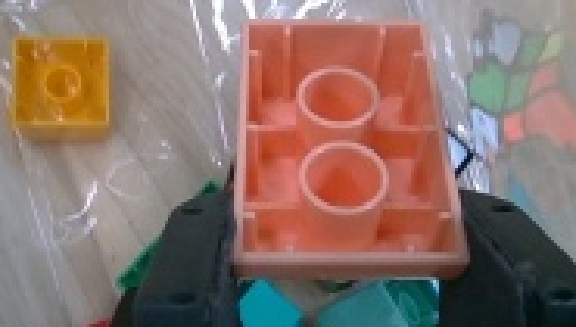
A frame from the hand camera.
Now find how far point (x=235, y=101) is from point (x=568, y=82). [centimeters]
distance from point (x=568, y=82) to point (x=235, y=101) is roughly 15.3 cm

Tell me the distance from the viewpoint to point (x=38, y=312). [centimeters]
The distance between the lens and point (x=38, y=312) is 23.4 cm.

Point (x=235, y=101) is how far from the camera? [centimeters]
The z-distance from the camera to point (x=235, y=101) is 26.9 cm.

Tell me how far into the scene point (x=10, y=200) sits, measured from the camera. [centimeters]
The estimated depth of point (x=10, y=200) from the camera is 24.1 cm.

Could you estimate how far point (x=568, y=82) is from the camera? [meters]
The distance from the camera to point (x=568, y=82) is 0.308 m.

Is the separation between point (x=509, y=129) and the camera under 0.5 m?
yes

